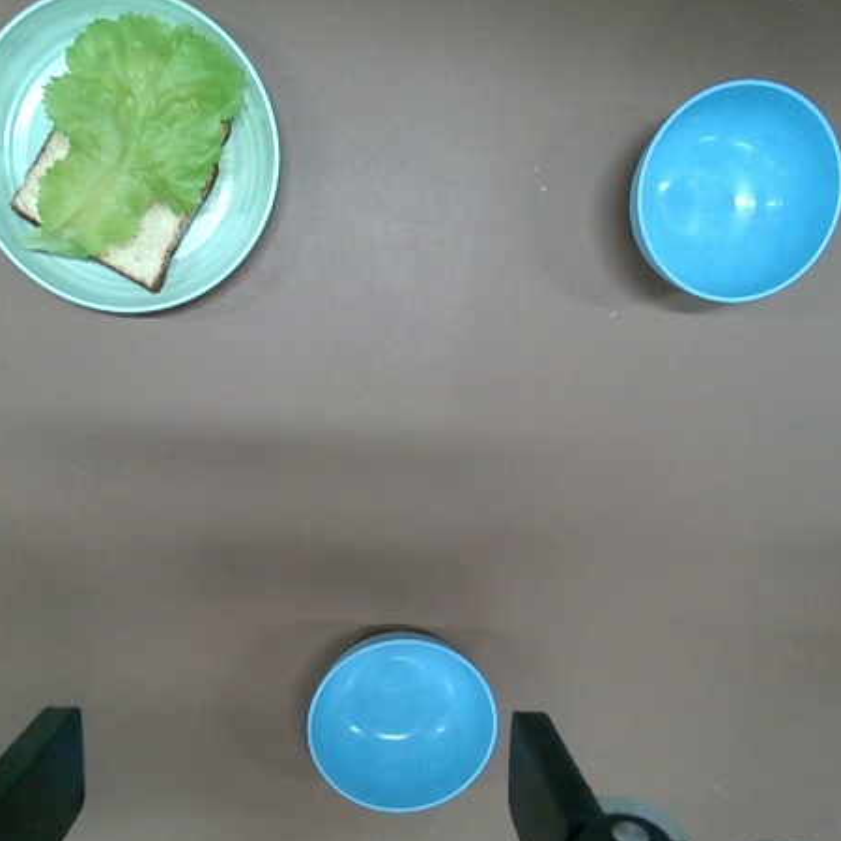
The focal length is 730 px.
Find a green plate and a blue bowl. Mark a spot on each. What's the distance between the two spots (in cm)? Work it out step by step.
Green plate: pixel (6, 126), depth ≈ 46.9 cm
Blue bowl: pixel (737, 191), depth ≈ 49.4 cm
Offset in the image plane ≈ 49.2 cm
Depth offset = 49.4 − 46.9 = 2.5 cm
Straight-line distance = √(offset in the image plane² + depth offset²) = √(49.2² + 2.5²) = 49.3 cm
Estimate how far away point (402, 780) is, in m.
0.540
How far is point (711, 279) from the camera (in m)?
0.490
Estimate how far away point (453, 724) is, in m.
0.547
